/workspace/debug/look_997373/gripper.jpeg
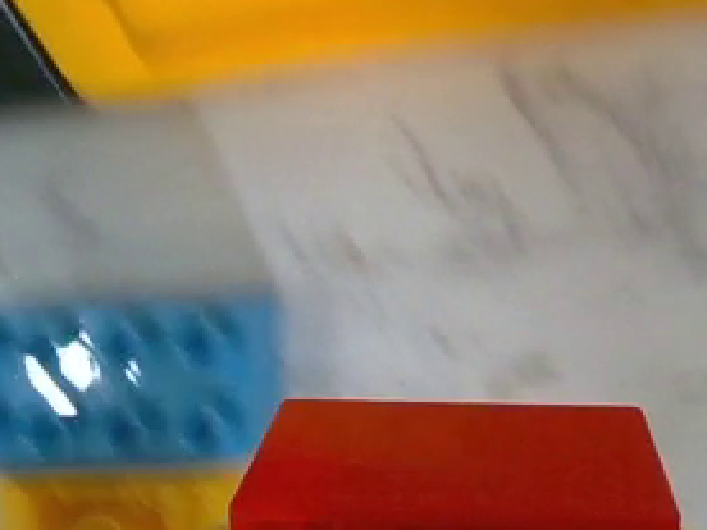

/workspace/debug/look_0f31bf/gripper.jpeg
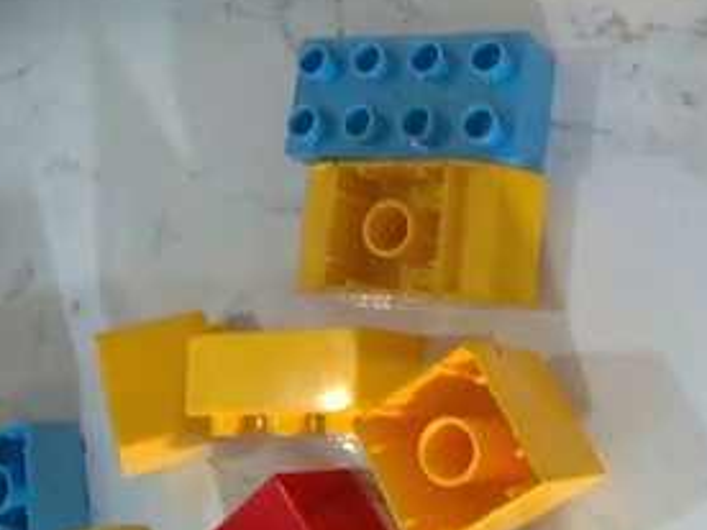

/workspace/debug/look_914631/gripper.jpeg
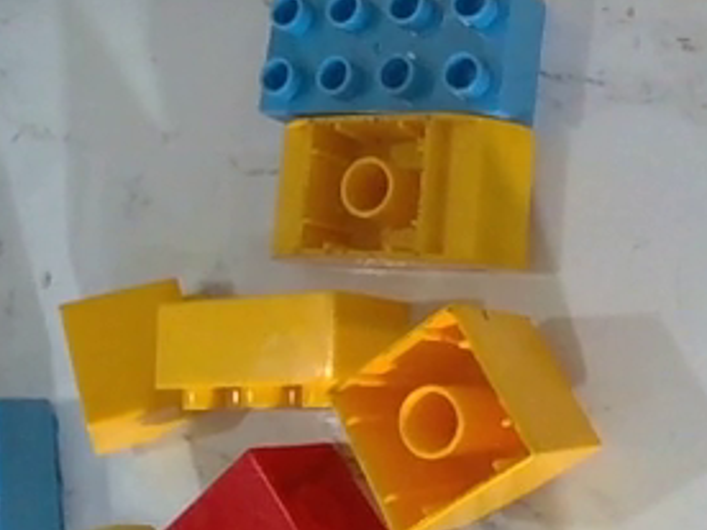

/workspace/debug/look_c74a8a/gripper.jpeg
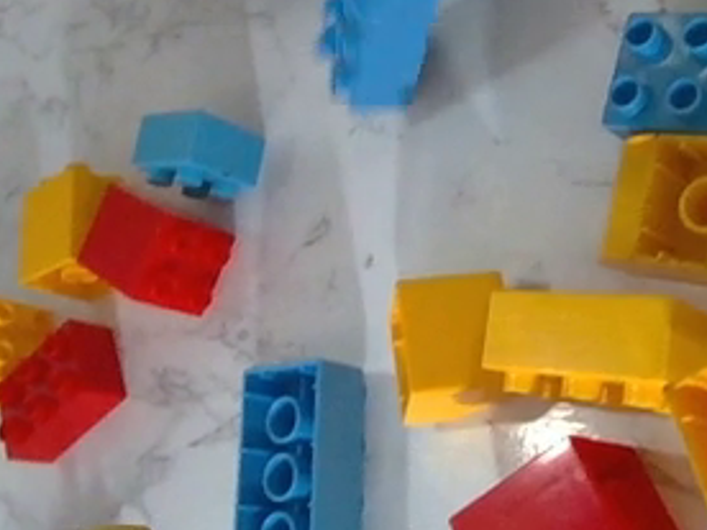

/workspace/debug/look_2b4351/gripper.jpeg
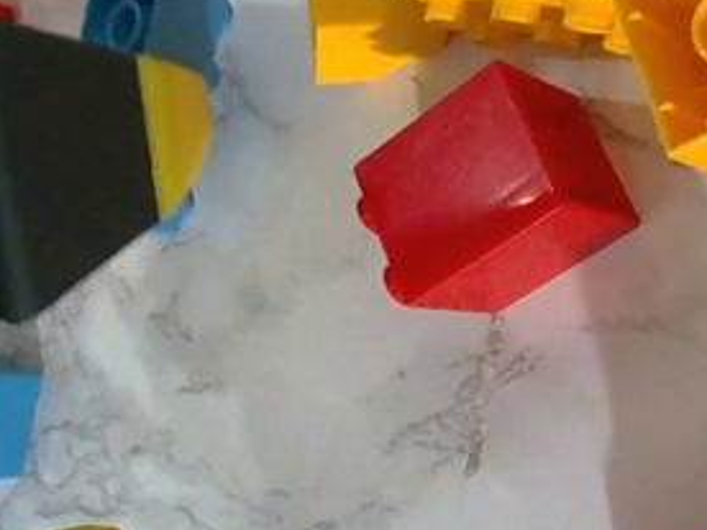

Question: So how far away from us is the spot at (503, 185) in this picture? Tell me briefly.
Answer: About 0.177 m.

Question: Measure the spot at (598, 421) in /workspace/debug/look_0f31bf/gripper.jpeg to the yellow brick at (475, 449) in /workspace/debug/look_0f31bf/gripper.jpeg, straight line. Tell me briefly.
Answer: About 0.043 m.

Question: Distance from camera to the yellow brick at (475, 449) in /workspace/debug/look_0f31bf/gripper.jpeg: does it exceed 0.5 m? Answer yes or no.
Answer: No

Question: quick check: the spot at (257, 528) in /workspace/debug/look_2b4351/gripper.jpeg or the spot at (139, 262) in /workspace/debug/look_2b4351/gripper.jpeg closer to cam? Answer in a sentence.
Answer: The spot at (257, 528) in /workspace/debug/look_2b4351/gripper.jpeg is the nearer one.

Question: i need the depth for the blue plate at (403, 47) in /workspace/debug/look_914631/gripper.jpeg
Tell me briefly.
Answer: 0.223 m from the camera.

